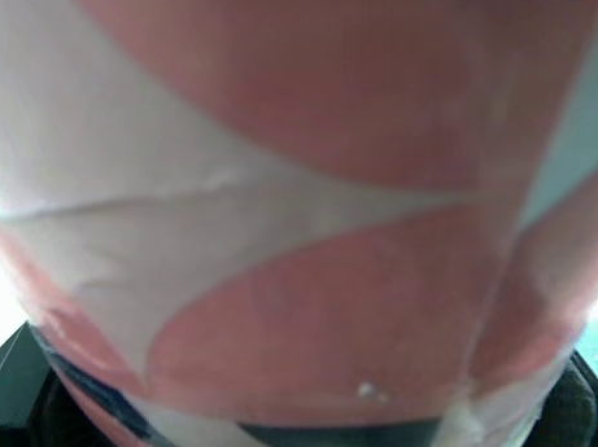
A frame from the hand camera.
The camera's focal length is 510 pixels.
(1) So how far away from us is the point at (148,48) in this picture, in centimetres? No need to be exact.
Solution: 4 centimetres
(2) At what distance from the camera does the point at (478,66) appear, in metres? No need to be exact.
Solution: 0.04 metres
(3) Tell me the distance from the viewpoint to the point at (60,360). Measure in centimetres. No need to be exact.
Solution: 6 centimetres
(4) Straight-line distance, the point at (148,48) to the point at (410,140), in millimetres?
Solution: 22 millimetres
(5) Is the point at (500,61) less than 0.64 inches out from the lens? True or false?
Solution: False
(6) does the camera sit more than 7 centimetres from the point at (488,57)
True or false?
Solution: False
